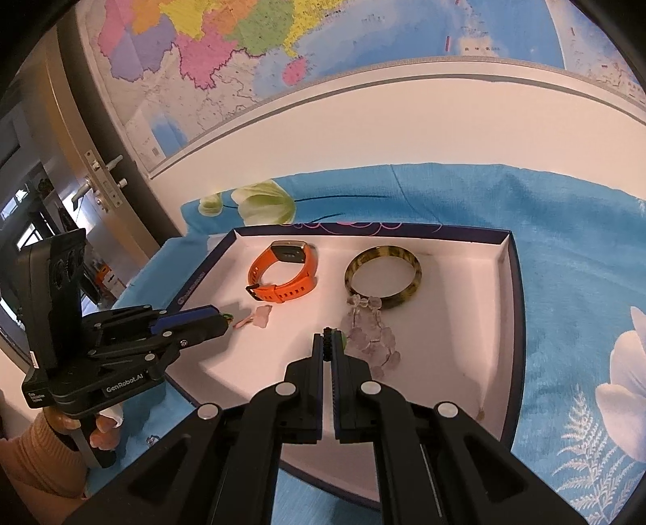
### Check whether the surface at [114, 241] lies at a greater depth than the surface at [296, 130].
Yes.

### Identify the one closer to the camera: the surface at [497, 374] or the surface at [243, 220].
The surface at [497, 374].

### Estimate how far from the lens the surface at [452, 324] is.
~14 cm.

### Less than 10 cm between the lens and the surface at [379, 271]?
No.

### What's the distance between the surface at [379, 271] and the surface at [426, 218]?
~9 cm.

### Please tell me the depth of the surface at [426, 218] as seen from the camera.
~24 cm.

